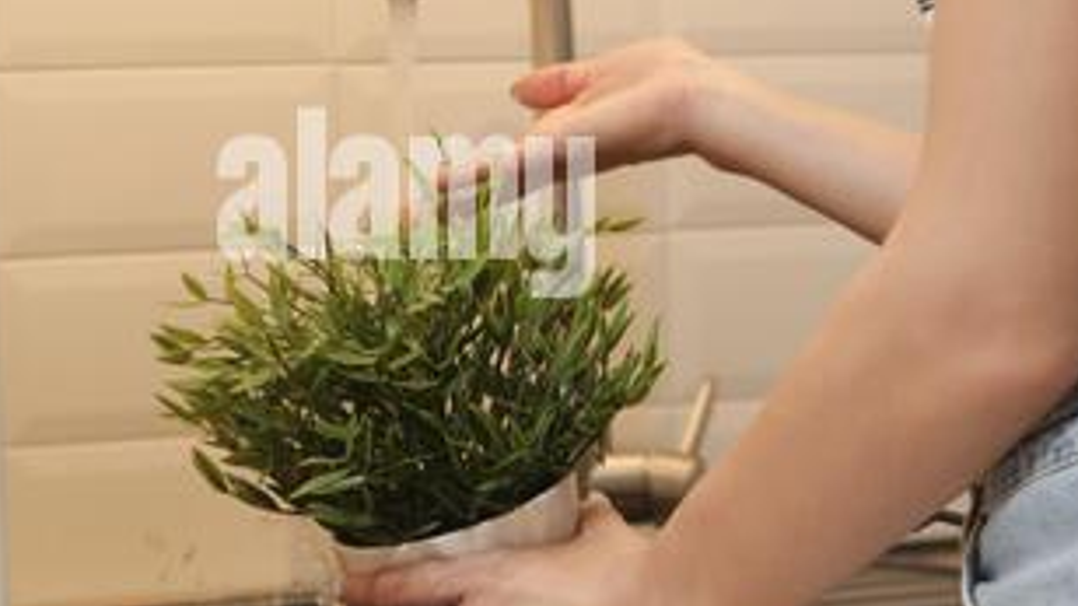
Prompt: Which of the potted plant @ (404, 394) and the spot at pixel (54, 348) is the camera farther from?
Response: the spot at pixel (54, 348)

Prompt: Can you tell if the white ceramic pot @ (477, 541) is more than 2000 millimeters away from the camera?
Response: no

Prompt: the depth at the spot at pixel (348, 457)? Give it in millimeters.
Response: 1655 millimeters

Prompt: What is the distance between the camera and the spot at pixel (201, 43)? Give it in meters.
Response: 2.462 meters

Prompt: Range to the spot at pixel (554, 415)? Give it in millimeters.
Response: 1685 millimeters

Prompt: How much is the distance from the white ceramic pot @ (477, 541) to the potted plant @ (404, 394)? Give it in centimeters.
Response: 8.1 centimeters

